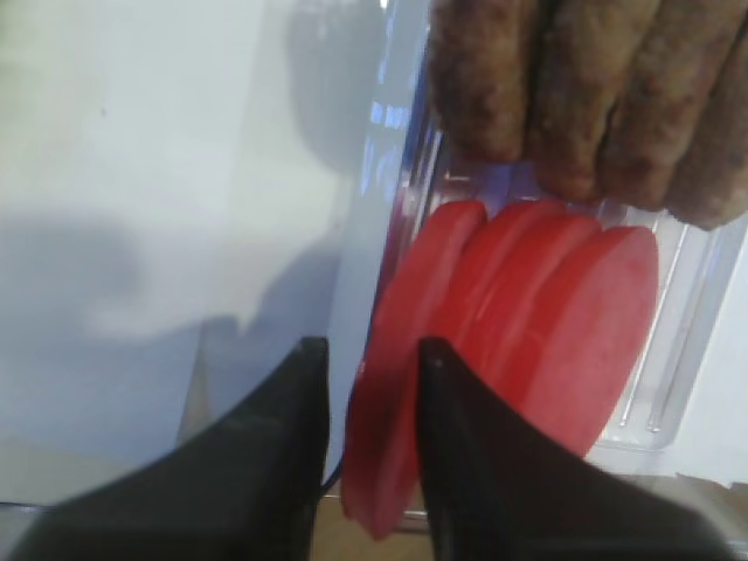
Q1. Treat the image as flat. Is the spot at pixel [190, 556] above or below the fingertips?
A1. below

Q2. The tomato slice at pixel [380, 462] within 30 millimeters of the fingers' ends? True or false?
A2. true

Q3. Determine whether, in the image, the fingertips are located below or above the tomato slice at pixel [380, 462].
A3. above

